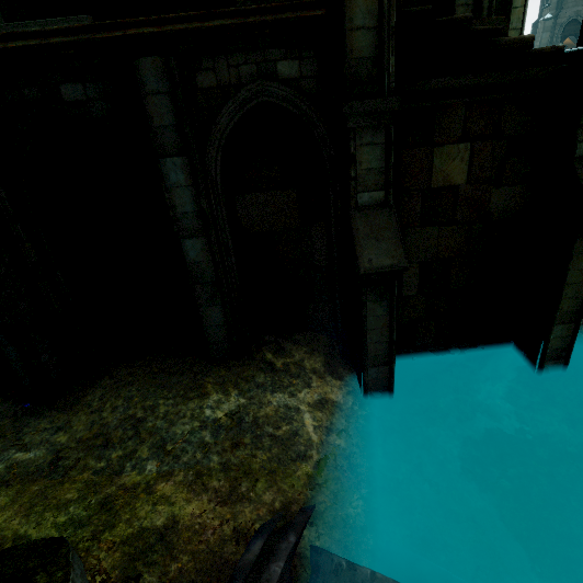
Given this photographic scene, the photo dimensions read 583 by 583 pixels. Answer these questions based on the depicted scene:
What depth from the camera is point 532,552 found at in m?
4.68

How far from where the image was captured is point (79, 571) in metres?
2.72

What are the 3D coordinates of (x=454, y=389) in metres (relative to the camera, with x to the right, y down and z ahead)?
(3.22, 1.91, 6.94)

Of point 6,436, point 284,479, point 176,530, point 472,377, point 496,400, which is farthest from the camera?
point 472,377

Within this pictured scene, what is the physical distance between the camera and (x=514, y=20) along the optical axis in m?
9.55

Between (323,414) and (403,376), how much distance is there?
81.5 inches

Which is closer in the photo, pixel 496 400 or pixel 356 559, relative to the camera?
pixel 356 559

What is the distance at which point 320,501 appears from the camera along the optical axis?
16.5 ft

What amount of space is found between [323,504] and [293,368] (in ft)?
7.80

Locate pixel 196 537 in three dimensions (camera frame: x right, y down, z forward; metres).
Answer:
(-1.11, 2.89, 4.38)

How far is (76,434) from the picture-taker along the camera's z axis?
18.5 ft

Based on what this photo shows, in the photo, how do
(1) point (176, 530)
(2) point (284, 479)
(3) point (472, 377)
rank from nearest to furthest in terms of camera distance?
1. (1) point (176, 530)
2. (2) point (284, 479)
3. (3) point (472, 377)

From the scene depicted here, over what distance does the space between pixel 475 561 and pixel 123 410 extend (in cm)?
550

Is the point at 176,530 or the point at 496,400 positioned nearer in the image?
the point at 176,530

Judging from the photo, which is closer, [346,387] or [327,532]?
[327,532]

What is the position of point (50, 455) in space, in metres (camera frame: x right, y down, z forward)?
(-3.45, 2.34, 5.33)

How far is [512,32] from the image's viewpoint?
9.70 m

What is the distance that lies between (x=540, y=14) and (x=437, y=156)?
37098 mm

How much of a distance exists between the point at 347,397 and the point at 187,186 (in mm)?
4565

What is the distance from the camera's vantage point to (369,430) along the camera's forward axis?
6104 mm

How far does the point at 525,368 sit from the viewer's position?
7.05 meters

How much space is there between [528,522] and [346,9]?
7.27m

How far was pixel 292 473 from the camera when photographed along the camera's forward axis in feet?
17.3
